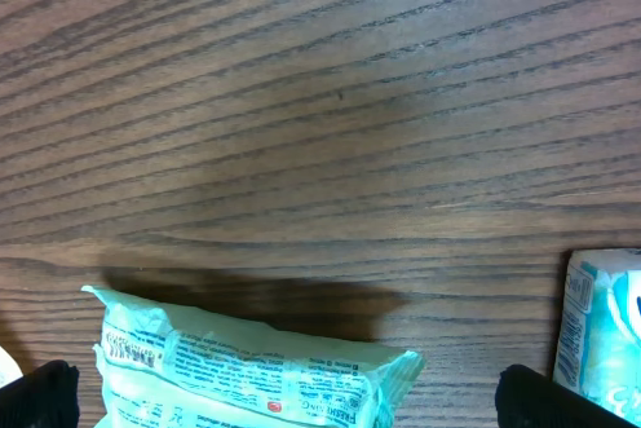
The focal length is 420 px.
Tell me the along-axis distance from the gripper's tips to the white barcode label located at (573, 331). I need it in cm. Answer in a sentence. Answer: The gripper's remaining advance to be level with the white barcode label located at (573, 331) is 4.1 cm.
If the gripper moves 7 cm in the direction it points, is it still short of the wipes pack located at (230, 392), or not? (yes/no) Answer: No
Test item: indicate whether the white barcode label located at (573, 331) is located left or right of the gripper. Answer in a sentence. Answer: To line up with the white barcode label located at (573, 331), the gripper must shift right.
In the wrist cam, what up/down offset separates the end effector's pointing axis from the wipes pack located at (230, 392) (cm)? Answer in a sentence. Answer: Looking through the wrist camera, the vertical separation between the gripper's forward line and the wipes pack located at (230, 392) is 4.4 cm down.
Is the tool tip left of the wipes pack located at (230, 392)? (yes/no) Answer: No
